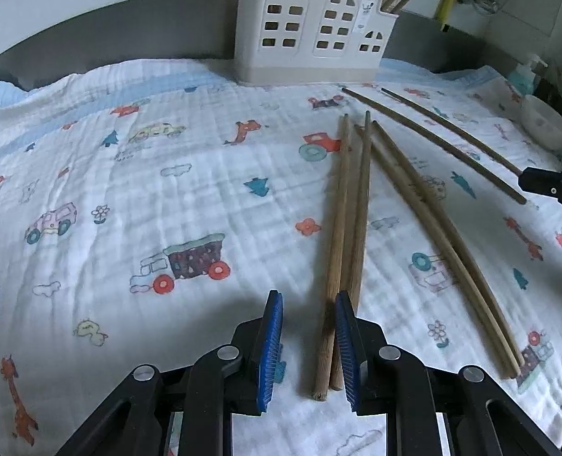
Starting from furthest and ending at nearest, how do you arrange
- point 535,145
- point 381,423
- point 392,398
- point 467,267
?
point 535,145 → point 467,267 → point 381,423 → point 392,398

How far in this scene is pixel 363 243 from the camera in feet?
0.517

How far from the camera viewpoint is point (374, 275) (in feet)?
0.478

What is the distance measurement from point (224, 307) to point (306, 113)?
19.6 centimetres

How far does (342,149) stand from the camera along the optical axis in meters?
0.211

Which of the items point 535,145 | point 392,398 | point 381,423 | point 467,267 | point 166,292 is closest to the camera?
point 392,398

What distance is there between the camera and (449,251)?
0.155 metres

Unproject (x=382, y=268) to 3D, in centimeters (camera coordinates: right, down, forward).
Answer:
(5.6, 2.3, 14.9)

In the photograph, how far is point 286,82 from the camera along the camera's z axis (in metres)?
0.290

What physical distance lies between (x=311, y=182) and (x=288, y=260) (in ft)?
0.211

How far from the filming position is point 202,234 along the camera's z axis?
154mm

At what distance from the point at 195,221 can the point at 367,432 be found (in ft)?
0.467

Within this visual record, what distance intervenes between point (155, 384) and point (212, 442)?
2.6 centimetres

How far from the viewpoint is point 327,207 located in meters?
0.174

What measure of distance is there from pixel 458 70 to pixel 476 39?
0.327ft

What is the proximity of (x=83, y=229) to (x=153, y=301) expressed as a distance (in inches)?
2.97

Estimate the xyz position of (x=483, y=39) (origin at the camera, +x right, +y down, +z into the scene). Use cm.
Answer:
(47.7, -46.7, 43.0)

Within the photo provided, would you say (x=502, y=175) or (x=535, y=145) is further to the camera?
(x=535, y=145)

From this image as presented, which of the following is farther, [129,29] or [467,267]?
[129,29]

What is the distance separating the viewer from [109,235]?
14.7 centimetres

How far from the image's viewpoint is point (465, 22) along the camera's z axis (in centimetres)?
38.9

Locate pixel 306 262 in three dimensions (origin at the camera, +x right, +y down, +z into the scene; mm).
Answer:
(14, 18, 149)

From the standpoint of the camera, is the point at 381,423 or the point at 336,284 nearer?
the point at 381,423
